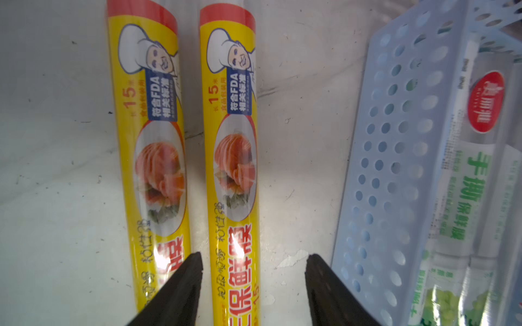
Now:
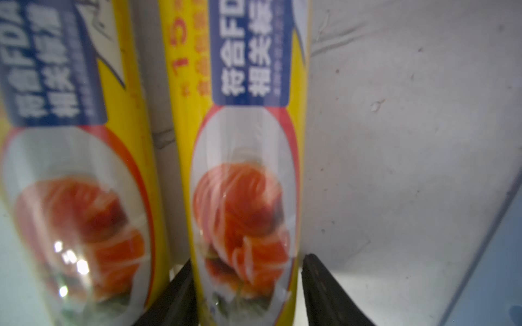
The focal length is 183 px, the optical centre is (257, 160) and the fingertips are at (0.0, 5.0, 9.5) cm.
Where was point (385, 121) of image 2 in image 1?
[291, 127]
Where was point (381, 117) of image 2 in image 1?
[289, 125]
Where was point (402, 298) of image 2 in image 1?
[314, 223]
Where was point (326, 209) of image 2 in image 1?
[271, 173]
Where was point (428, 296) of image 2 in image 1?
[327, 220]
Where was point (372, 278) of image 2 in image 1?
[298, 212]
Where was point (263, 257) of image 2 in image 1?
[245, 174]
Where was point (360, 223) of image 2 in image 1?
[288, 180]
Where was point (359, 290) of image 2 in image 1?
[293, 221]
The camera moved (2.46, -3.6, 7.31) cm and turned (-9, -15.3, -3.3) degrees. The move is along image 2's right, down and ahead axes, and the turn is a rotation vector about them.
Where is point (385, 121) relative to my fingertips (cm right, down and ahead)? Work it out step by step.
Match in image 1: (291, 127)
Lens distortion: small
Without the rotation = (291, 127) rotated by (9, 15.3, 3.3) degrees = (352, 95)
Shift in x = 352 - 385 = -33 px
Pixels from centre = 352 - 257 = 95 px
Depth = (focal length * move right - pixels from centre * move ahead) / shift = (183 * 2.46 - 95 * 7.31) / (-33) = (450.18 - 694.45) / (-33) = -244.27 / (-33) = 7.4 cm
Right of the camera = (x - centre x) * depth / focal length = (385 - 257) * 7.4 / 183 = 5.2 cm
Down from the camera = (y - centre y) * depth / focal length = (121 - 160) * 7.4 / 183 = -1.6 cm
Offset = (right, down, depth) - fingertips = (5.2, -1.6, 7.4) - (0.0, 5.0, 9.5) = (5.2, -6.6, -2.1) cm
Is that point where the fingertips would close? no
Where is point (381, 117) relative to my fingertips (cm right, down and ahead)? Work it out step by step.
Match in image 1: (289, 125)
Lens distortion: small
Without the rotation = (289, 125) rotated by (9, 15.3, 3.3) degrees = (349, 93)
Shift in x = 349 - 381 = -32 px
Pixels from centre = 349 - 257 = 92 px
Depth = (focal length * move right - pixels from centre * move ahead) / shift = (183 * 2.46 - 92 * 7.31) / (-32) = (450.18 - 672.52) / (-32) = -222.34 / (-32) = 6.9 cm
Right of the camera = (x - centre x) * depth / focal length = (381 - 257) * 6.9 / 183 = 4.7 cm
Down from the camera = (y - centre y) * depth / focal length = (117 - 160) * 6.9 / 183 = -1.6 cm
Offset = (right, down, depth) - fingertips = (4.7, -1.6, 6.9) - (0.0, 5.0, 9.5) = (4.7, -6.6, -2.6) cm
Is that point where the fingertips would close? no
